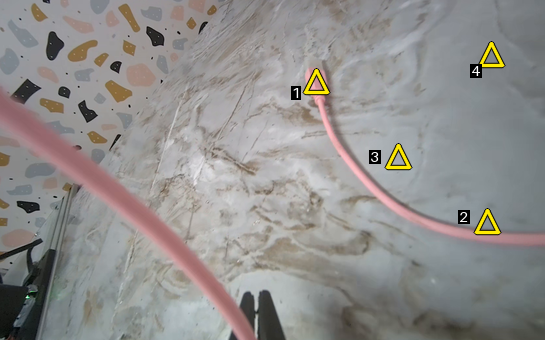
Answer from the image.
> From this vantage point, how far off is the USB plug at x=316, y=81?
Around 182 mm.
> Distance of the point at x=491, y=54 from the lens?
Around 129 mm.
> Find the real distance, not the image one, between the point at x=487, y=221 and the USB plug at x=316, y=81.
Around 133 mm.
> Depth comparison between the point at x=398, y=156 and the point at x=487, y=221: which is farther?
The point at x=398, y=156.
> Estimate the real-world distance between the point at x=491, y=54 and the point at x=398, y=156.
Around 69 mm.
